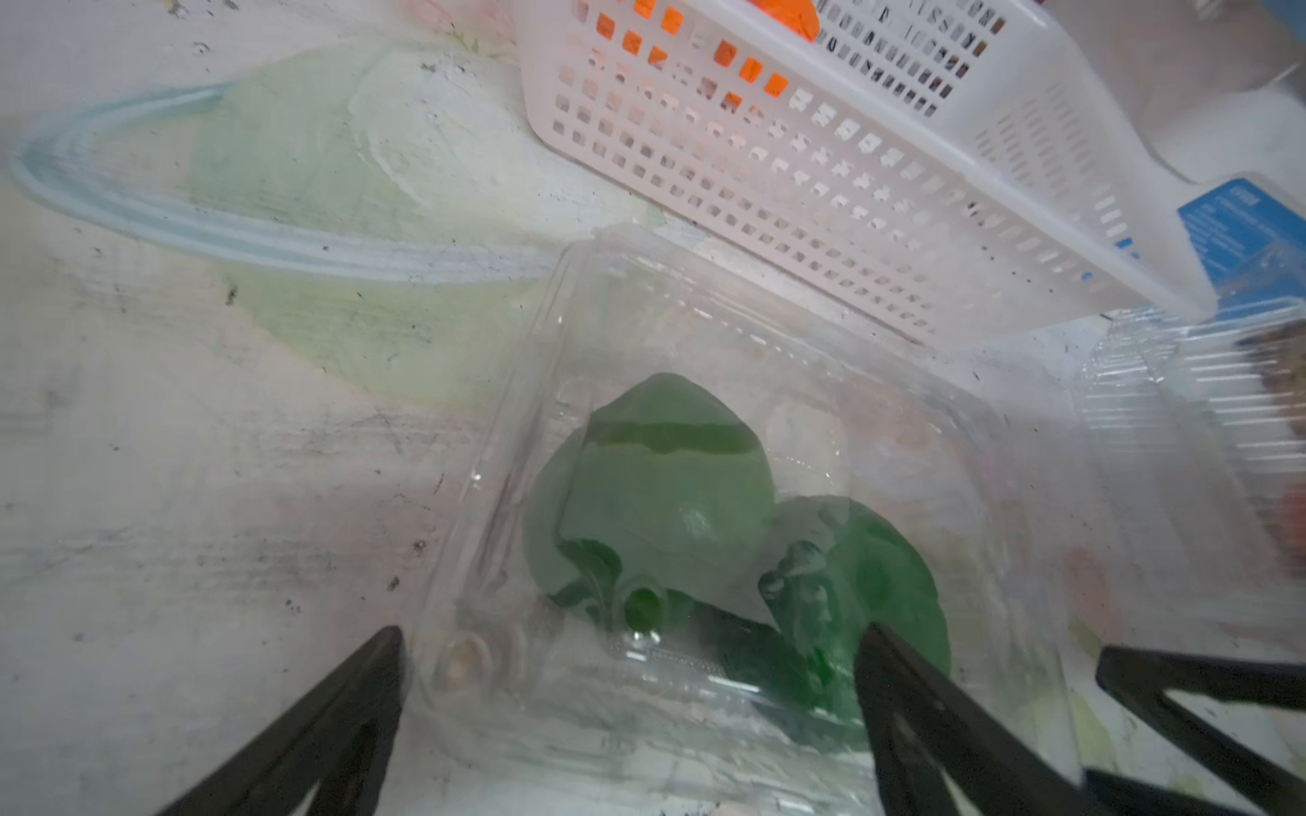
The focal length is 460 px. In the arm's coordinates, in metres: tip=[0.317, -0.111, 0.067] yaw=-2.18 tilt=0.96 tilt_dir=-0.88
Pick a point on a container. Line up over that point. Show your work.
Container: at (564, 698)
Spot straight below the gripper: (571, 645)
Error right in the picture ≈ -0.002 m
Error up in the picture ≈ -0.013 m
Picture right, in the arm's axes = (cos(yaw), sin(yaw)) = (cos(-2.18), sin(-2.18)) = (-0.572, -0.820)
Picture up, in the arm's axes = (-sin(yaw), cos(yaw)) = (0.820, -0.572)
Move = error right * picture right + error up * picture up = -0.002 * (-0.572, -0.820) + (-0.013) * (0.820, -0.572) = (-0.010, 0.009) m
New position = tip + move = (0.317, -0.111) + (-0.010, 0.009) = (0.307, -0.102) m
Length of the move = sqrt((-0.010)^2 + 0.009^2) = 0.013 m
Lined up before moving (within 0.02 m)? 0.013 < 0.02, so yes
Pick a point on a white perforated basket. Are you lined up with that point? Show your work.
White perforated basket: at (918, 157)
Spot straight below the gripper: (571, 645)
Error right in the picture ≈ 0.100 m
Error up in the picture ≈ 0.150 m
Picture right, in the arm's axes = (cos(yaw), sin(yaw)) = (cos(-2.18), sin(-2.18)) = (-0.572, -0.820)
Picture up, in the arm's axes = (-sin(yaw), cos(yaw)) = (0.820, -0.572)
Move = error right * picture right + error up * picture up = 0.100 * (-0.572, -0.820) + 0.150 * (0.820, -0.572) = (0.066, -0.168) m
New position = tip + move = (0.317, -0.111) + (0.066, -0.168) = (0.383, -0.279) m
Length of the move = sqrt(0.066^2 + (-0.168)^2) = 0.180 m
Lined up (within 0.02 m)? 0.180 >= 0.02, so no
